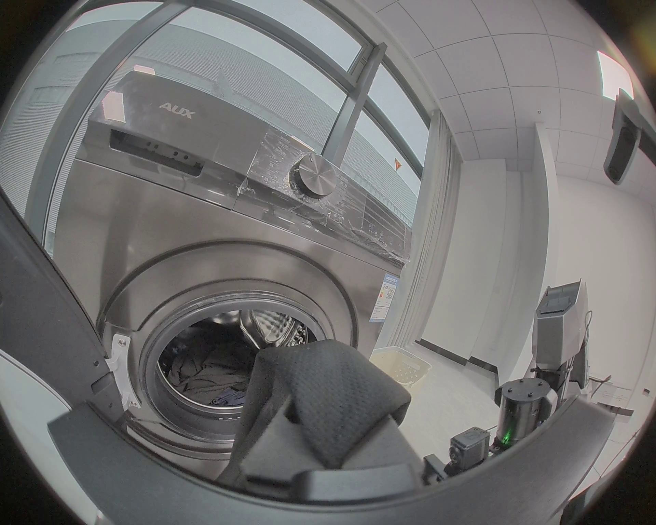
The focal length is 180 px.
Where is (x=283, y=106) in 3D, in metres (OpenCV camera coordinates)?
(-0.258, -0.928, 0.834)

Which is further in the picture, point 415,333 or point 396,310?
point 415,333

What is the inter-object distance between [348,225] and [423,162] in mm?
2133

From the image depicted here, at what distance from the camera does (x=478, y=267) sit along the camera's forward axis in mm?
1832

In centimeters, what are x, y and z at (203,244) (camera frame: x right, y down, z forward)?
(-13.3, -1.9, 16.8)

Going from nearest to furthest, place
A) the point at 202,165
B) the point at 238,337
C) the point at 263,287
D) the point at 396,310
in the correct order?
the point at 202,165 → the point at 263,287 → the point at 238,337 → the point at 396,310

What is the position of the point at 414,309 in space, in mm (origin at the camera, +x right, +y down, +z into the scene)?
(923, 499, 1710)

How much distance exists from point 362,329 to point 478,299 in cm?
231.6

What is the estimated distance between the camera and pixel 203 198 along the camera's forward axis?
0.508 feet

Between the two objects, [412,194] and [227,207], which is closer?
[227,207]

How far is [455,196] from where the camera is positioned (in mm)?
2084

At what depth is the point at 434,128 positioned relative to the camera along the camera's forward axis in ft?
5.240

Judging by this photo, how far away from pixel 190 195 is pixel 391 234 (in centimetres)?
32.8

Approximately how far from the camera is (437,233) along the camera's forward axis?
5.755ft

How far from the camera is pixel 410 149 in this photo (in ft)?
5.096

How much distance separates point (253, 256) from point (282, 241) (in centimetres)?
4.1

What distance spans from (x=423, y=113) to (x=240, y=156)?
2.530m

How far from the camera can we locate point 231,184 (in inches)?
6.51

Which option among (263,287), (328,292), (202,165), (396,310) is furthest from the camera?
(396,310)

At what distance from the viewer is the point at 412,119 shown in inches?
58.68

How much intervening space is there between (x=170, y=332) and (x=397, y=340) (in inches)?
72.27

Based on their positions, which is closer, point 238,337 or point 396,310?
point 238,337

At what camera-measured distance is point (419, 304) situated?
5.860ft
